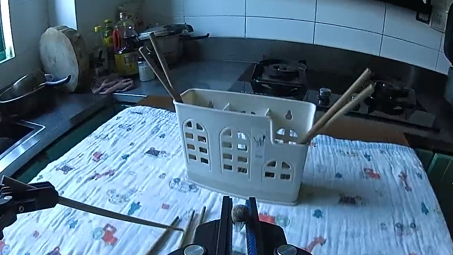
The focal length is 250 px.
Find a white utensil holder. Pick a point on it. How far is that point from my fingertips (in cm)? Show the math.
Where the fingertips would meet: at (237, 210), depth ~ 12.9 cm
White utensil holder: at (239, 140), depth ~ 32.9 cm
Ahead = object depth - fingertip depth = 32.9 - 12.9 = 20.0 cm
Right of the fingertips ~ 0.5 cm
Down from the fingertips ~ -4.0 cm
Total distance = sqrt(ahead**2 + right**2 + down**2) = sqrt(20.0**2 + 0.5**2 + (-4.0)**2) = 20.4 cm
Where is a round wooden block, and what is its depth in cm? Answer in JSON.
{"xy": [62, 47], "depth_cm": 74.0}
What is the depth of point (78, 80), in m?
0.815
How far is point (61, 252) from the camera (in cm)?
26.5
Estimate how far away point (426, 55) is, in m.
0.868
